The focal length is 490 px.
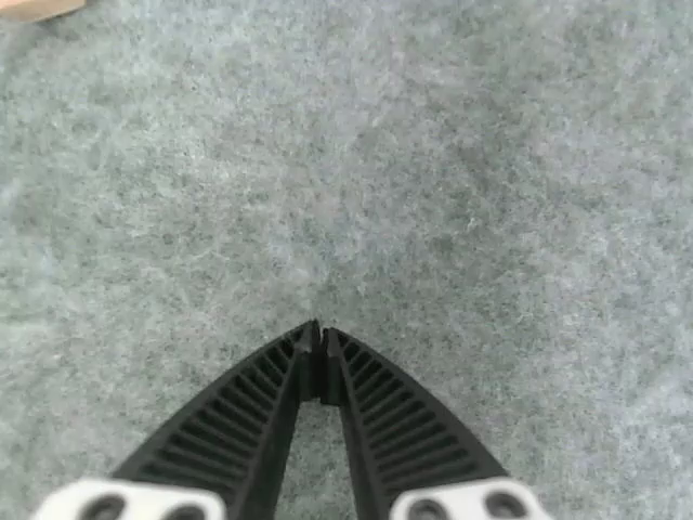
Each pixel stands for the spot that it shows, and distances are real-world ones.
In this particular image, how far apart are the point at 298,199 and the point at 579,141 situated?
83 mm

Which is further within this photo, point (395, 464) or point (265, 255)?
point (265, 255)

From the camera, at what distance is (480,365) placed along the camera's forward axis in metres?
0.134

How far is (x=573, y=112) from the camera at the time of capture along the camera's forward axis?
0.143 metres

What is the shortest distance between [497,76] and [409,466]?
11.2cm

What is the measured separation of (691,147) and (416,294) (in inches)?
3.62

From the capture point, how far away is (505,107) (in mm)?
142

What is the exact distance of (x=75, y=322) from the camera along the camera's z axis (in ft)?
0.423

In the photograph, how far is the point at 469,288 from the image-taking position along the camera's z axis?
13.6cm

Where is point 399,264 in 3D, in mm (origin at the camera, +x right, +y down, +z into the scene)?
(16, 3, 136)

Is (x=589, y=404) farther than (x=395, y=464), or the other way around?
(x=589, y=404)

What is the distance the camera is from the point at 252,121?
138mm

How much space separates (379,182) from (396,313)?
37 mm

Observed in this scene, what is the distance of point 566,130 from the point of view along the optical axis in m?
0.142

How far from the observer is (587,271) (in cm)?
13.8

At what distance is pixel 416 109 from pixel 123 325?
0.099 m

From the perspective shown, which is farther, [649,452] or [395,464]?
[649,452]

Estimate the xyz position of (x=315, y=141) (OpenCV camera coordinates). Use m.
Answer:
(-0.007, -0.031, 0.138)

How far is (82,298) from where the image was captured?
0.425 feet

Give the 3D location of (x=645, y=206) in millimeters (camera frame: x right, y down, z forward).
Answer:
(87, -13, 141)

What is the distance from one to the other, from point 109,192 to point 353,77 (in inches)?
2.93
